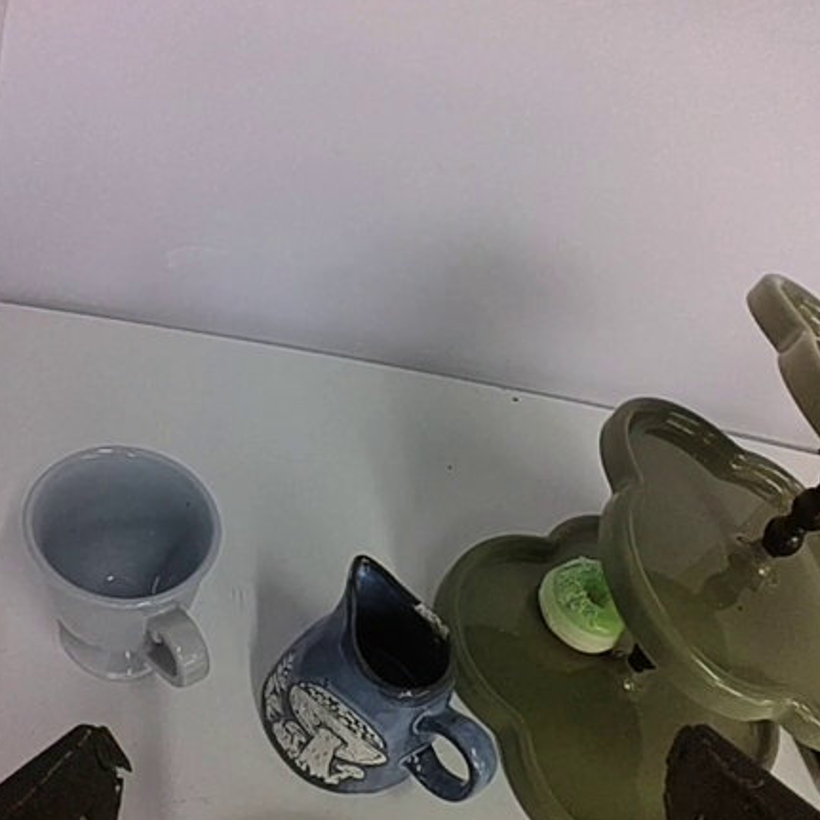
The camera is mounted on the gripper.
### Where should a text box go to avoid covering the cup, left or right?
Right.

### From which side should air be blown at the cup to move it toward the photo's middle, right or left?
Left.

